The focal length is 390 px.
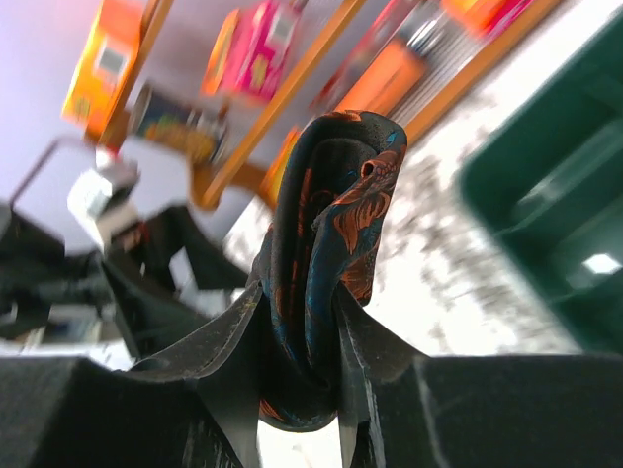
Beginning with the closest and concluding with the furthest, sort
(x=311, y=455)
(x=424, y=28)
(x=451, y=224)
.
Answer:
(x=451, y=224)
(x=424, y=28)
(x=311, y=455)

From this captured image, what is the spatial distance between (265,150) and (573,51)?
486mm

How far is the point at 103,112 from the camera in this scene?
423 millimetres

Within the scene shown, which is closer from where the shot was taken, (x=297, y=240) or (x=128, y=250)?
(x=297, y=240)

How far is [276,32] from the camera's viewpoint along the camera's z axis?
1.398ft

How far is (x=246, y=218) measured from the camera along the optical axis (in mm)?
772

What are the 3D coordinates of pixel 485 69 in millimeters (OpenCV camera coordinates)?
(179, -170, 397)

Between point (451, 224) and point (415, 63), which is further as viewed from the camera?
point (415, 63)

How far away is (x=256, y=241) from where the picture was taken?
2.340 feet

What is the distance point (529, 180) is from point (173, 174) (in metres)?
0.598

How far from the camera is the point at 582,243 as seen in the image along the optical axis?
297mm

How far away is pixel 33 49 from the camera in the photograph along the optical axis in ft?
1.740

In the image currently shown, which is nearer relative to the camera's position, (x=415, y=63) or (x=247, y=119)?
(x=415, y=63)

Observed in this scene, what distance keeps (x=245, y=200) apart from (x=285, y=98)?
1.259 ft

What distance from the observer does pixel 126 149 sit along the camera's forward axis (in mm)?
665

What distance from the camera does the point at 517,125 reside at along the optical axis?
0.936 feet

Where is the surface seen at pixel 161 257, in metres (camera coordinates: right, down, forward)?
(-0.146, 0.023, 0.378)

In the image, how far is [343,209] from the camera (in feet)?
0.406

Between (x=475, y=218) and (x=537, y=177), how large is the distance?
90 mm

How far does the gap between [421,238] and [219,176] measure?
0.267 metres

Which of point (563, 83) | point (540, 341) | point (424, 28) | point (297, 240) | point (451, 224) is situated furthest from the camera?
point (424, 28)

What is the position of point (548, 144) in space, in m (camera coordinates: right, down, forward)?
(0.188, -0.071, 0.303)

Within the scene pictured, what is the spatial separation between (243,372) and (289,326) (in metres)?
0.029
